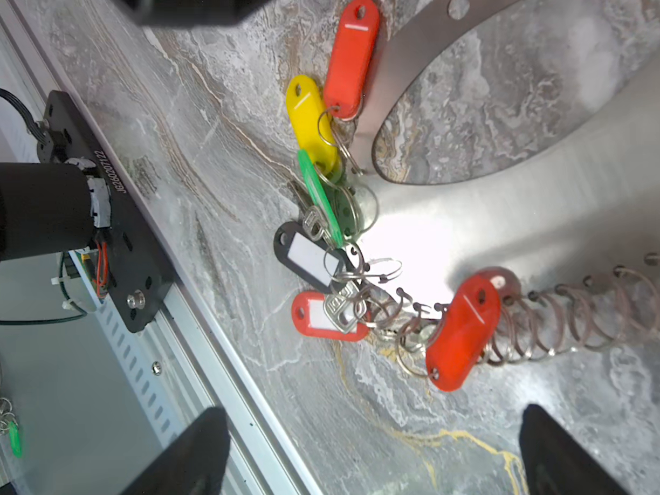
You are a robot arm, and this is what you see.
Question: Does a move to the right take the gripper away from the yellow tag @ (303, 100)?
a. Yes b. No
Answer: a

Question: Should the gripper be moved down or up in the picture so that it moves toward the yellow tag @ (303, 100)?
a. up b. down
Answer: a

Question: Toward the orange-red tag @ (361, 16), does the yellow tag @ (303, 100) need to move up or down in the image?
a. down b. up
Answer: b

